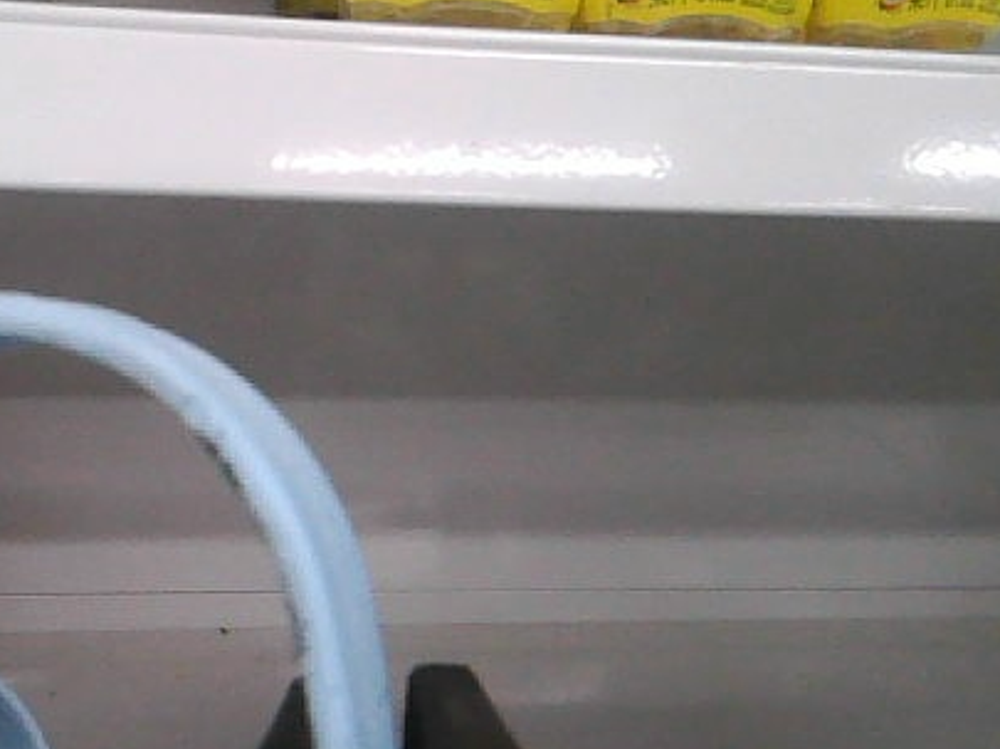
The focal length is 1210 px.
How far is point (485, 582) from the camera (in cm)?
66.9
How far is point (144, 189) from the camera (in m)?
0.23
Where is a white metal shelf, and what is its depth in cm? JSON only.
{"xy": [413, 124], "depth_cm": 23.1}
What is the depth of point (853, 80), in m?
0.24
